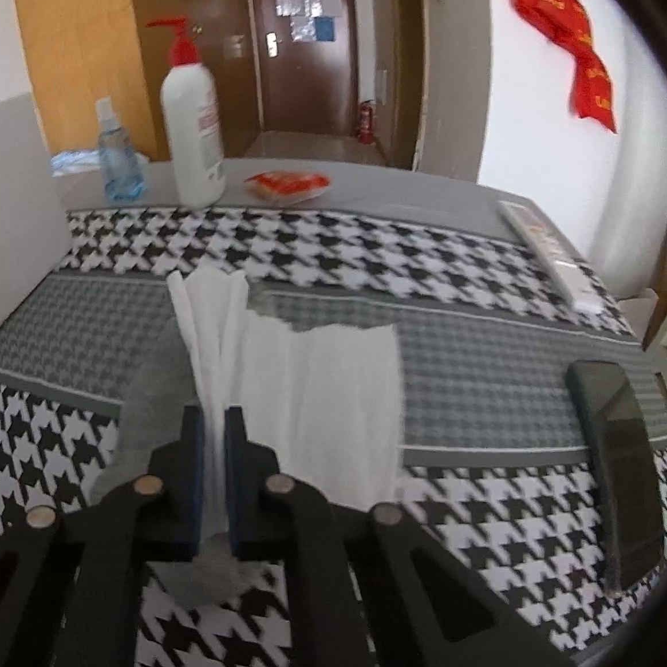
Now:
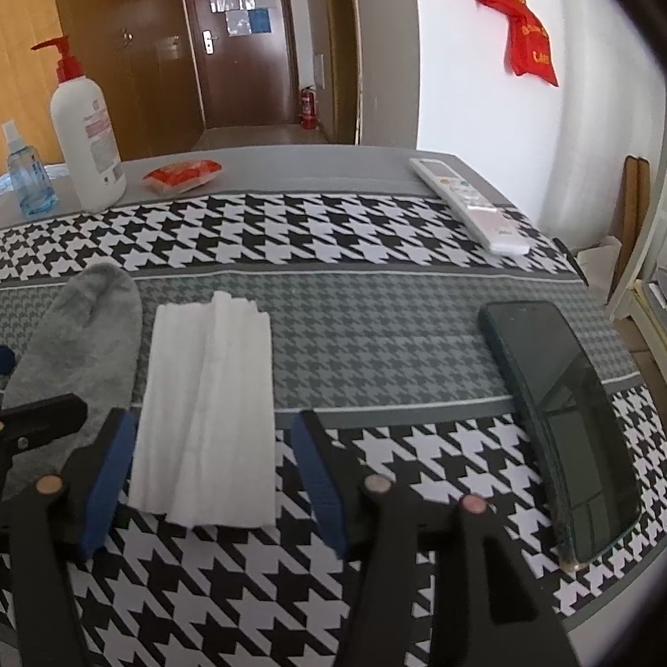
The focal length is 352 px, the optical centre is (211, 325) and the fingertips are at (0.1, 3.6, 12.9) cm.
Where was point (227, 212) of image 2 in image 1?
[342, 232]
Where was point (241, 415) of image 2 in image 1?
[385, 447]
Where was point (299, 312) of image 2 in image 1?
[426, 350]
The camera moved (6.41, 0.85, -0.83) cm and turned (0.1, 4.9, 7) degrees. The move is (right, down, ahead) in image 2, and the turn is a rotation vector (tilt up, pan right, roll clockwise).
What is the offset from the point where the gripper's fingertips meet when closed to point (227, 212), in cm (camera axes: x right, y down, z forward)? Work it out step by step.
In image 1: (342, 232)
Lens distortion: too large to triangulate
Depth ~ 30.3 cm
Right of the camera ~ 1.4 cm
Down from the camera ~ -10.1 cm
Offset = (right, down, depth) - fingertips = (1.4, -10.1, 30.3) - (0.1, 3.6, 12.9) = (1.3, -13.7, 17.4) cm
Between the fingers? no
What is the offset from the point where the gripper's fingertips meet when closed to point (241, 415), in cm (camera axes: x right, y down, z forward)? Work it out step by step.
In image 1: (385, 447)
Lens distortion: too large to triangulate
Depth ~ 15.1 cm
Right of the camera = (x - centre x) * depth / focal length = (241 - 211) * 15.1 / 352 = 1.3 cm
Down from the camera = (y - centre y) * depth / focal length = (415 - 325) * 15.1 / 352 = 3.9 cm
Offset = (right, down, depth) - fingertips = (1.3, 3.9, 15.1) - (0.1, 3.6, 12.9) = (1.2, 0.3, 2.2) cm
Between the fingers? no
